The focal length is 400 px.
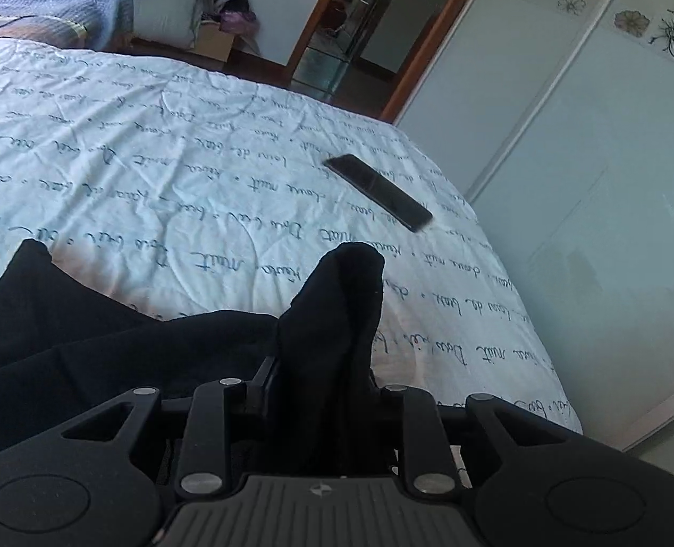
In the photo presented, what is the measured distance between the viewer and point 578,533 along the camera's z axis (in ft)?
0.146

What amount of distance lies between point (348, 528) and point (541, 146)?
3.279ft

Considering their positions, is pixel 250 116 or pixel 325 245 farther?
pixel 250 116

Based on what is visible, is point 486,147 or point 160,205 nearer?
point 160,205

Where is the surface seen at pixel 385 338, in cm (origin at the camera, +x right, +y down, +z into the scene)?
(4.4, 5.8, 35.1)

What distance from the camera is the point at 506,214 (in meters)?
0.925

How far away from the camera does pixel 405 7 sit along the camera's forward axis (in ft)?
11.245

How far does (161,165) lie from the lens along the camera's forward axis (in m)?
0.379

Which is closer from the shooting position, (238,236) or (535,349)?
(238,236)

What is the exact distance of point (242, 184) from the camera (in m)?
0.421

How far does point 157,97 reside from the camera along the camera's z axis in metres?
0.480

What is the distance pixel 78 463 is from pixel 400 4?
14.594 feet

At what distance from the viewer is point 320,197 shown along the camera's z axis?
466mm

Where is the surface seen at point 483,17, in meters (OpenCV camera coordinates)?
(0.548, -0.936, 1.167)

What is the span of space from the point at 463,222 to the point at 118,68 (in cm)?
59.7

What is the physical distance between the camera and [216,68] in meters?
1.952

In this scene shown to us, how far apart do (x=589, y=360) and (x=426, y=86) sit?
1.261 m

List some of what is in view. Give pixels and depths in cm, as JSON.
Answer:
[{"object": "wood-framed doorway", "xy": [367, 9], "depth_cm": 368.9}, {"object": "phone", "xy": [377, 191], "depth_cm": 54.3}, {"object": "wardrobe", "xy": [616, 131], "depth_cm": 64.1}, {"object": "wide bed", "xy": [164, 143], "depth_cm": 41.2}]
